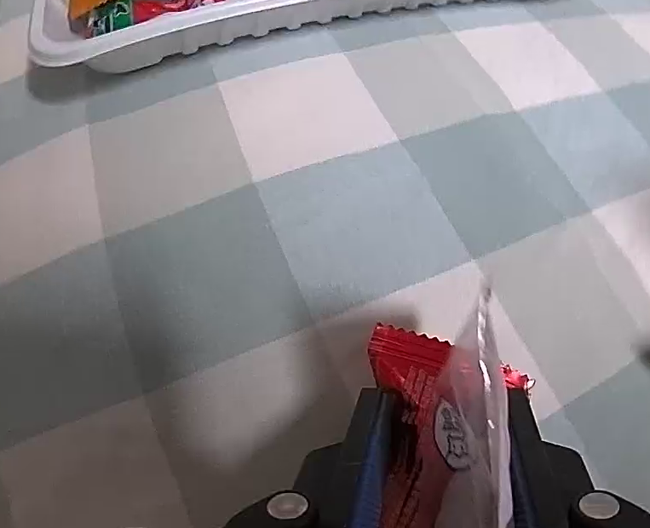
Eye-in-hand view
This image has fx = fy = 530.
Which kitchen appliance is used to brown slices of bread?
A toaster
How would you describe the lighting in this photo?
Dim and soft, with blurry shadows
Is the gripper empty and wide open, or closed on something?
It is closed on something.
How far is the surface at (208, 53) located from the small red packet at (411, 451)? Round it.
About 7 inches apart.
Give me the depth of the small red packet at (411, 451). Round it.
The depth is 4 inches.
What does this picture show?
A gripper holds a shiny red wrapper and some clear plastic above a checked cloth, with a white tray of colourful packets at the top edge.
